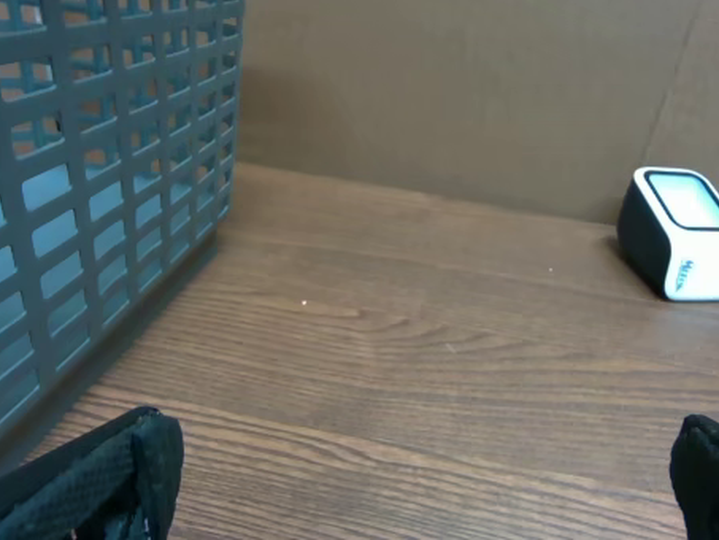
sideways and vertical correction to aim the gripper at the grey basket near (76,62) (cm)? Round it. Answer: 15 cm to the left and 5 cm up
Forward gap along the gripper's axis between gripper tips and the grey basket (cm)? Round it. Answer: 17 cm
